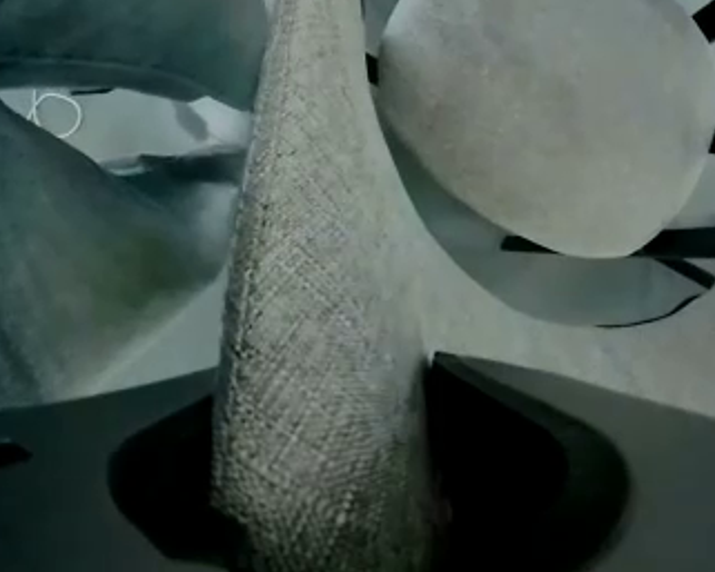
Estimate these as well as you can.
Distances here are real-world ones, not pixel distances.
How long would a straight line from pixel [609, 290] to pixel [87, 103] be?
The distance separating pixel [609, 290] and pixel [87, 103] is roughly 145.6cm.

How far back from the lens is pixel [87, 103]?
Looking through the camera, pixel [87, 103] is about 68.1cm away.

Tell me the distance from the camera to pixel [609, 290].
Along the camera's viewing axis, pixel [609, 290] is 73.9cm out.

